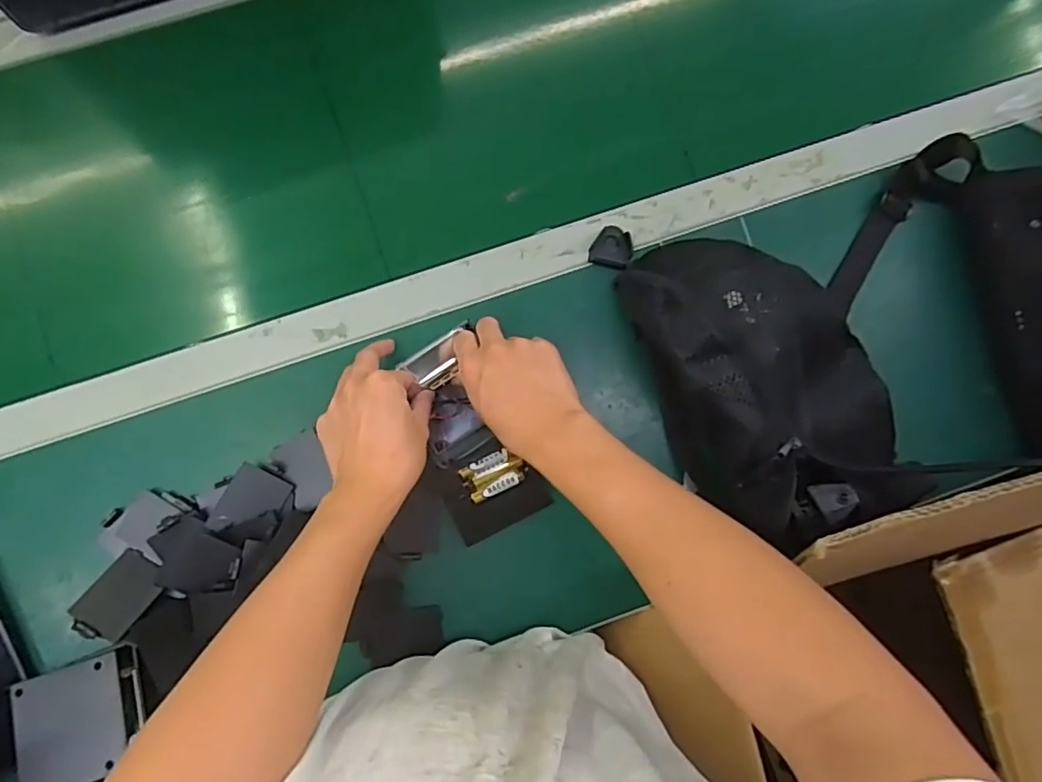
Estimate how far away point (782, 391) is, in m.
0.45
